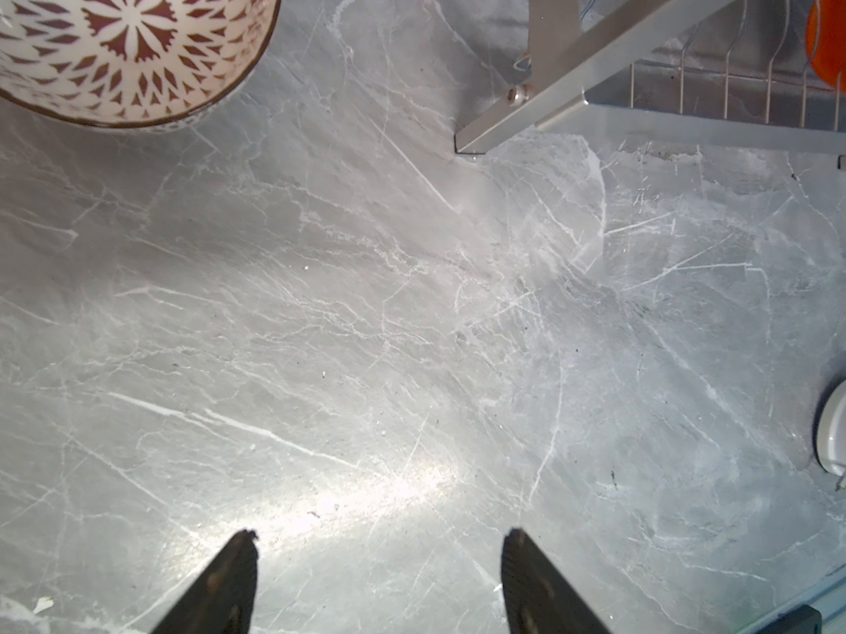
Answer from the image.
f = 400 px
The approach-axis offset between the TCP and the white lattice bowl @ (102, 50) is 12.8 cm.
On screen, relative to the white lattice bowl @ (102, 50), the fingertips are lower.
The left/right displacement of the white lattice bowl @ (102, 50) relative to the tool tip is 11.2 cm left.
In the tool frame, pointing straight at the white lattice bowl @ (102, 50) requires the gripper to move up.
